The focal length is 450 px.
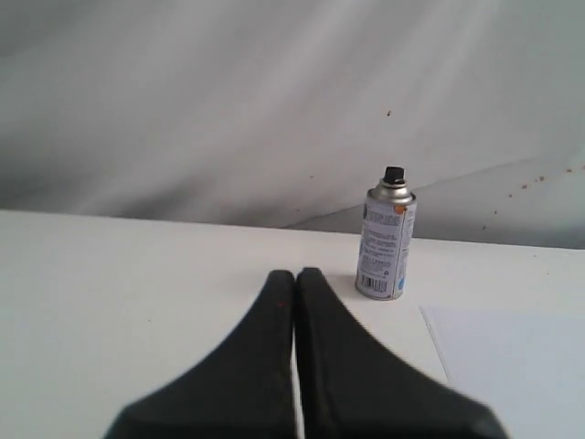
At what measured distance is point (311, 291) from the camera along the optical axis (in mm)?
106

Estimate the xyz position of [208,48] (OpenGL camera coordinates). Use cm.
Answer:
(-12.6, 23.1, -69.5)

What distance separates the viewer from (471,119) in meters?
0.72

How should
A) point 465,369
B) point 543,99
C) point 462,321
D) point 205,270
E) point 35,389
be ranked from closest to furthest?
point 35,389 → point 465,369 → point 462,321 → point 205,270 → point 543,99

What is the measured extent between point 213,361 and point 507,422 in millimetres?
417

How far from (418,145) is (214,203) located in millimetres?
366

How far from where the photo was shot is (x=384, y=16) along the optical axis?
2.162 feet

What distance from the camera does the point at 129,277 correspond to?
57.7cm

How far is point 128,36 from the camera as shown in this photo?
696 mm

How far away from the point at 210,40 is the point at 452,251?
49.1 cm

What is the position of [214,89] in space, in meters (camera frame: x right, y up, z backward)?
(-0.123, 0.176, -0.723)

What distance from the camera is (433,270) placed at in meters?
0.64

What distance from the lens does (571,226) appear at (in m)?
0.78

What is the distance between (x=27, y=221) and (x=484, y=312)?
2.208 feet

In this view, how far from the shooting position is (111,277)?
575mm

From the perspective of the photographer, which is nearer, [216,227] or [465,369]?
[465,369]

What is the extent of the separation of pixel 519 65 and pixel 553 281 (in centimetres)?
31.9

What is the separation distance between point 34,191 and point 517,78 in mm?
834

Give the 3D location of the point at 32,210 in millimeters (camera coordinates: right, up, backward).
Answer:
(-474, -21, -834)

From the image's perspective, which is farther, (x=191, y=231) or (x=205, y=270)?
(x=191, y=231)

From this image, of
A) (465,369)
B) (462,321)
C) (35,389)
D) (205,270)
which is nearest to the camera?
(35,389)

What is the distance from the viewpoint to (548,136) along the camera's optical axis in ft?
2.37

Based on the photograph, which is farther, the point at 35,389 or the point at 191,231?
the point at 191,231
